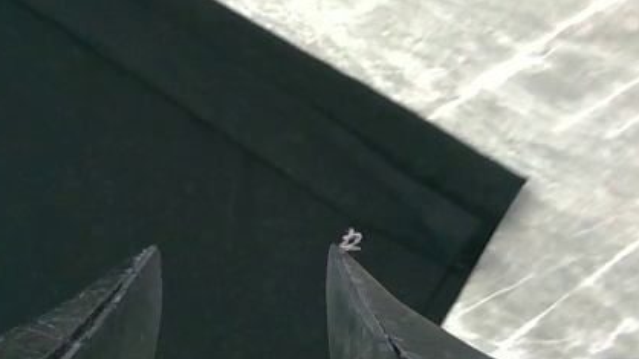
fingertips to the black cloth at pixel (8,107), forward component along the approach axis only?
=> The black cloth is 190 millimeters ahead.
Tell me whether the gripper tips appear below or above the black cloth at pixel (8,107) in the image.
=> The gripper tips appear below the black cloth at pixel (8,107) in the image.
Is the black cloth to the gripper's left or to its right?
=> Easy: left.
